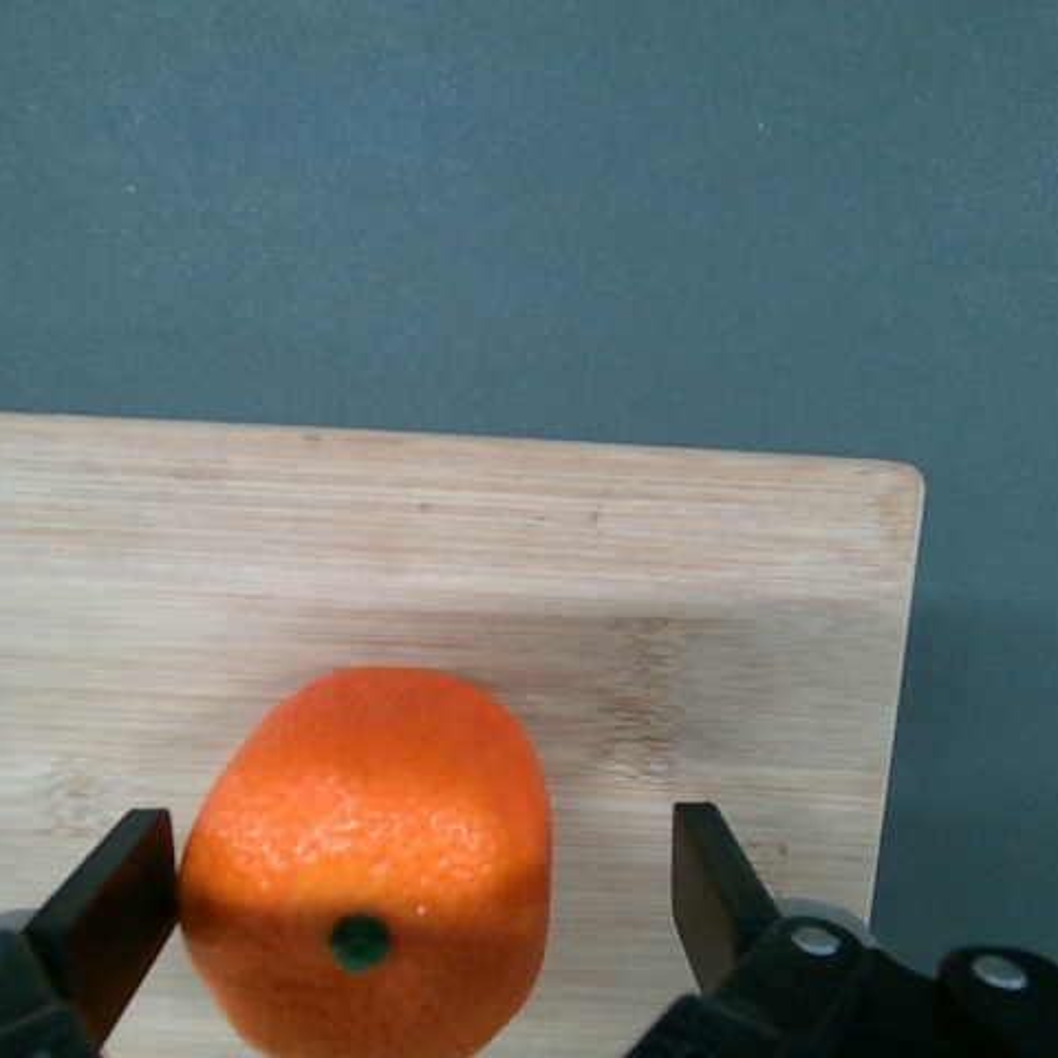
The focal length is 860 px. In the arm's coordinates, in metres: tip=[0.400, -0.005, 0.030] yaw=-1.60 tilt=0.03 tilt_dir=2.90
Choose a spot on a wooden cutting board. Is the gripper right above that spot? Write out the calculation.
Wooden cutting board: pixel (40, 618)
Going straight down, the gripper lands at: (427, 861)
Offset right in the image ≈ -0.083 m
Offset up in the image ≈ 0.045 m
Image right, in the arm's axes = (cos(yaw), sin(yaw)) = (cos(-1.60), sin(-1.60)) = (-0.029, -1.000)
Image up, in the arm's axes = (-sin(yaw), cos(yaw)) = (1.000, -0.029)
Move = offset right * image right + offset up * image up = -0.083 * (-0.029, -1.000) + 0.045 * (1.000, -0.029) = (0.047, 0.082) m
Target = tip + move = (0.400, -0.005) + (0.047, 0.082) = (0.447, 0.077) m
Distance to move = sqrt(0.047^2 + 0.082^2) = 0.095 m
Lined up (within 0.02 m)? 0.095 >= 0.02, so no
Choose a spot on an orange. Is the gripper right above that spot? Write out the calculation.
Orange: pixel (369, 860)
Going straight down, the gripper lands at: (427, 861)
Offset right in the image ≈ -0.005 m
Offset up in the image ≈ 0.017 m
Image right, in the arm's axes = (cos(yaw), sin(yaw)) = (cos(-1.60), sin(-1.60)) = (-0.029, -1.000)
Image up, in the arm's axes = (-sin(yaw), cos(yaw)) = (1.000, -0.029)
Move = offset right * image right + offset up * image up = -0.005 * (-0.029, -1.000) + 0.017 * (1.000, -0.029) = (0.017, 0.005) m
Target = tip + move = (0.400, -0.005) + (0.017, 0.005) = (0.417, 0.000) m
Distance to move = sqrt(0.017^2 + 0.005^2) = 0.018 m
Lined up (within 0.02 m)? 0.018 < 0.02, so yes
